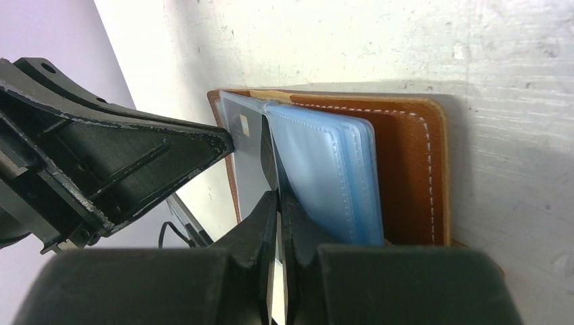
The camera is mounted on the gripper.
pixel (97, 145) distance from lens: 15.7 cm
pixel (208, 159) camera depth: 17.6 cm
pixel (112, 82) distance to camera: 58.8 cm
